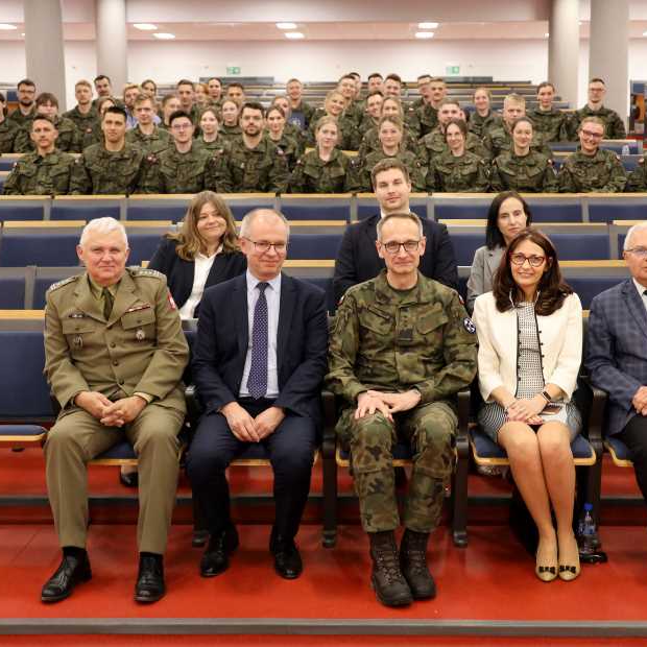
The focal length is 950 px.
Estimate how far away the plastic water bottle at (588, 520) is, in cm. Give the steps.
Endpoints: (586, 503), (587, 536)
True size ~ 11.6 cm
Size in pixels = sqrt((587 - 586)**2 + (536 - 503)**2) = 33 px
Distance = focal length * true size / size in pixels = 950 * 11.6 / 33 = 333.9 cm
